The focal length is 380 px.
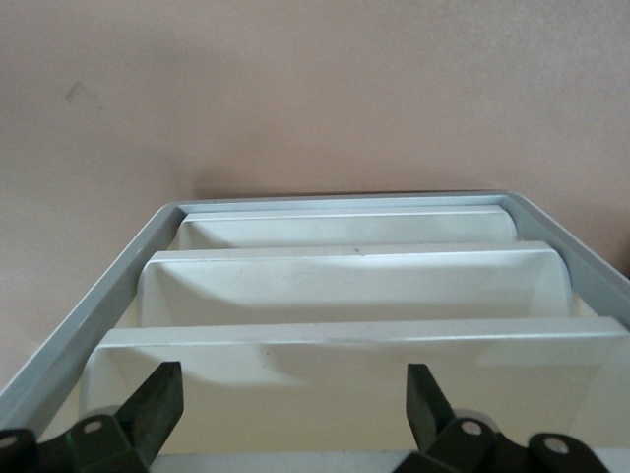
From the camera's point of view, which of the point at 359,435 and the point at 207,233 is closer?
the point at 359,435

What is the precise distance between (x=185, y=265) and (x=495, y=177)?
24.0 cm

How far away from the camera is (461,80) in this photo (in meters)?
0.267

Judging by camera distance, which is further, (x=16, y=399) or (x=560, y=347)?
(x=560, y=347)

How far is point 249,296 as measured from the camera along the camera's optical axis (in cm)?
24.3

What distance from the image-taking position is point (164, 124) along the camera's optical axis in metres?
0.291

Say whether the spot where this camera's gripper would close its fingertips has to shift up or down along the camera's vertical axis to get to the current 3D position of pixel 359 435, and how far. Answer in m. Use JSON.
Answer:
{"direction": "down", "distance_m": 0.039}

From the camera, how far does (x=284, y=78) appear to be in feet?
0.890

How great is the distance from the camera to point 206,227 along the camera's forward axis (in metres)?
0.299

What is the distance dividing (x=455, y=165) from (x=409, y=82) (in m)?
0.073

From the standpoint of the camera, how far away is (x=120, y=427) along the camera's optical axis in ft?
0.346

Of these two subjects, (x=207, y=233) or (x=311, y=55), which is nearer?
(x=311, y=55)

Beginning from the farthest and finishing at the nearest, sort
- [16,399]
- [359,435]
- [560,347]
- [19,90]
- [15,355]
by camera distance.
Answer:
[15,355]
[19,90]
[359,435]
[560,347]
[16,399]

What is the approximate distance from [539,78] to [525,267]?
0.449 feet

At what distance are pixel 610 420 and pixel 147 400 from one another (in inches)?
8.09

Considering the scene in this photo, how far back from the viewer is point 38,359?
16.0 centimetres

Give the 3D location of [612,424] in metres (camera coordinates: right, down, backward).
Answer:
(0.140, 0.087, -0.180)

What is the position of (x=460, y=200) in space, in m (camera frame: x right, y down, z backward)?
(0.110, -0.031, -0.294)

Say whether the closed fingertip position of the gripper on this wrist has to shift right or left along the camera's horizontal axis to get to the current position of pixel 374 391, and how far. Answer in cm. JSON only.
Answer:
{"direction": "right", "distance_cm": 3.8}

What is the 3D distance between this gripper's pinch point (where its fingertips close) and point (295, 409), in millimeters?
35

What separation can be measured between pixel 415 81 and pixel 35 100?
0.283 meters

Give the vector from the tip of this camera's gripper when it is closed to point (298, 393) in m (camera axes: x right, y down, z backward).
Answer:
(0.001, 0.013, -0.023)

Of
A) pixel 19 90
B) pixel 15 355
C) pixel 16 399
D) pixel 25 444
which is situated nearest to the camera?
pixel 25 444

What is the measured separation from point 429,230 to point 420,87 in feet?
0.340

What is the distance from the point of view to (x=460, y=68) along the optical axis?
10.36 inches

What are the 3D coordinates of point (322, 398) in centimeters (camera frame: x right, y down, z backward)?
(0.2, 7.8, -18.8)

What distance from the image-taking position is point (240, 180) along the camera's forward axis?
1.018ft
